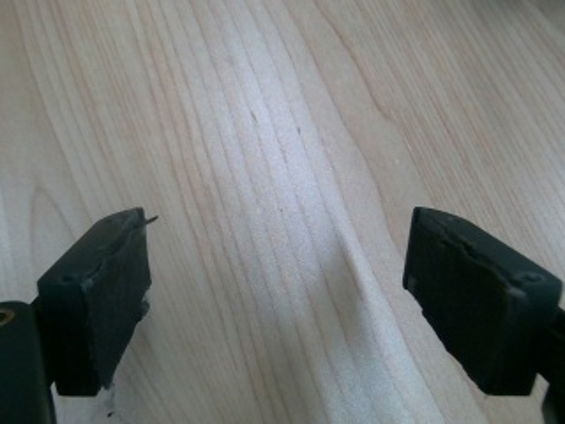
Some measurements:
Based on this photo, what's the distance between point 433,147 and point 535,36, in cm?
Around 6.9 centimeters, point to point.
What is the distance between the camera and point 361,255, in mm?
It's 138 millimeters away.
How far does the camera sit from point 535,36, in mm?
167 millimeters from the camera.
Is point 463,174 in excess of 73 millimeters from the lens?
Yep
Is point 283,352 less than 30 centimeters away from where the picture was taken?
Yep
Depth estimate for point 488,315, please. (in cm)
Depth: 7.4 centimeters.
